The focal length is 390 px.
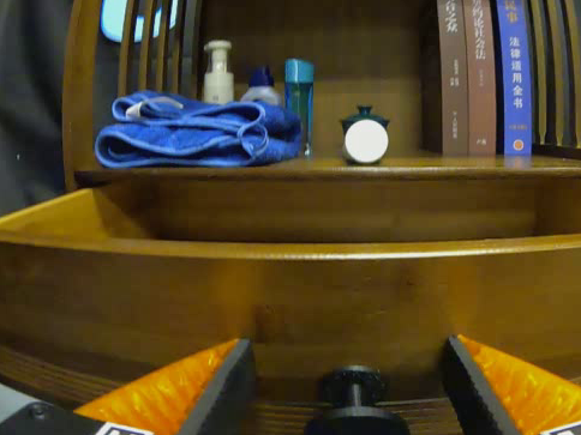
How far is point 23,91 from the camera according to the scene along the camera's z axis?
0.99 meters

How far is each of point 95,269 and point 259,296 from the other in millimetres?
71

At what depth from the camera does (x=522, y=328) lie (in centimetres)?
13.4

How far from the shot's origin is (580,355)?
0.13 metres

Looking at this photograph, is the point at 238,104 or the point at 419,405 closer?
the point at 419,405

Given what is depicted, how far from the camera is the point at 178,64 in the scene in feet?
1.76

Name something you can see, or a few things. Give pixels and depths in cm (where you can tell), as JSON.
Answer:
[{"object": "knob", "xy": [354, 420]}, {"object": "countertop", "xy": [414, 169], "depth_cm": 29.0}]

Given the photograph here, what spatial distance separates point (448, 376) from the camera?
0.14 metres

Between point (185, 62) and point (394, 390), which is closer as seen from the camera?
point (394, 390)

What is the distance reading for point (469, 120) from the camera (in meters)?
0.44

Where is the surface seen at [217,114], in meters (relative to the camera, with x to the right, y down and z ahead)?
(-0.071, -0.109, 0.355)

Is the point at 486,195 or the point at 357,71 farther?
the point at 357,71

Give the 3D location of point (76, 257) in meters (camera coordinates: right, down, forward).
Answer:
(-0.092, 0.020, 0.150)

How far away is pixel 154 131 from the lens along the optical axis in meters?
0.33

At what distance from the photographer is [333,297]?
0.14 meters

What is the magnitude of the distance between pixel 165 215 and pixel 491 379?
369 mm

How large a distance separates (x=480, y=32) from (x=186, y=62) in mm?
464

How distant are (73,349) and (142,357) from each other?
0.139ft
